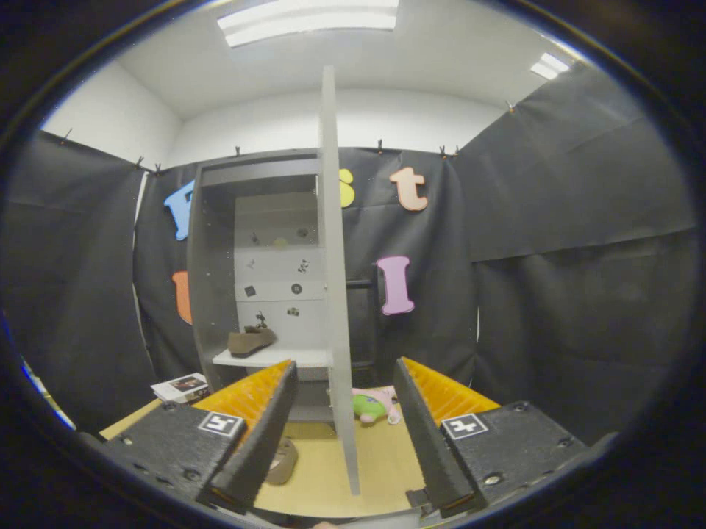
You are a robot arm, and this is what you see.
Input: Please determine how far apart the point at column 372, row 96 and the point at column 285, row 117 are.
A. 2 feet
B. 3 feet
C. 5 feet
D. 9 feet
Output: A
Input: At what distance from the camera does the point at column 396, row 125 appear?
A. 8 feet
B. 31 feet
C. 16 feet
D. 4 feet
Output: D
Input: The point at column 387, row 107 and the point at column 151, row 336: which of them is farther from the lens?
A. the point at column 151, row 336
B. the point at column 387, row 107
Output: B
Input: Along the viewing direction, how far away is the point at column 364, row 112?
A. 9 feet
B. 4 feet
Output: B
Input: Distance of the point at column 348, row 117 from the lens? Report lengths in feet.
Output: 4 feet
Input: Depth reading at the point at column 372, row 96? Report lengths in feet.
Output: 4 feet
